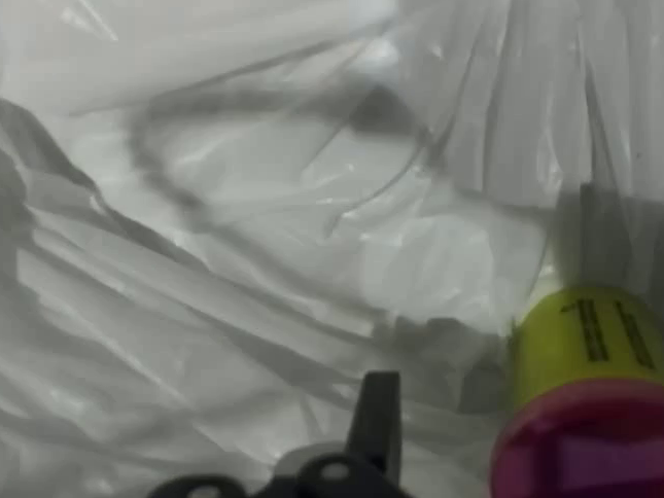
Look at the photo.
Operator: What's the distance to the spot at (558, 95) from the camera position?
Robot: Approximately 6.5 inches
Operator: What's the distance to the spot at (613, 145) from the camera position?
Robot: Approximately 6.6 inches
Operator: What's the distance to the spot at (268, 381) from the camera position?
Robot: Approximately 8.3 inches
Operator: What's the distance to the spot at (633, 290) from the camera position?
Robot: Approximately 7.1 inches
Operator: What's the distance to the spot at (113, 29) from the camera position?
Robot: Approximately 6.9 inches
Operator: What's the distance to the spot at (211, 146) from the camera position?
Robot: Approximately 7.3 inches
